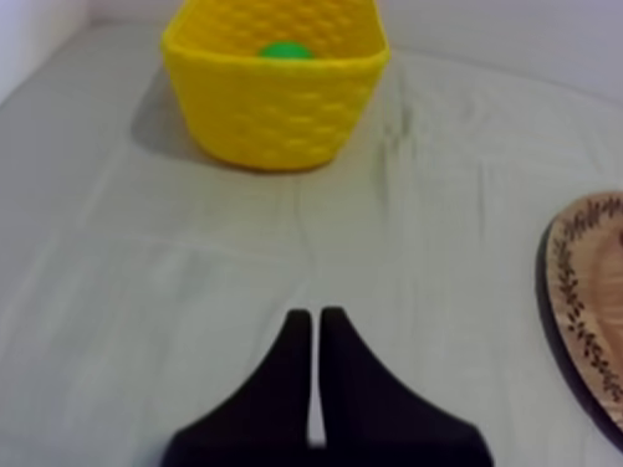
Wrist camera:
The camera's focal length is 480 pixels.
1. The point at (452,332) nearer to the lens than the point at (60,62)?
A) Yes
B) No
A
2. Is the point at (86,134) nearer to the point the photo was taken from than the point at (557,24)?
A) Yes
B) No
A
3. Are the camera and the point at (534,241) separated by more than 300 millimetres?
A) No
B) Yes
B
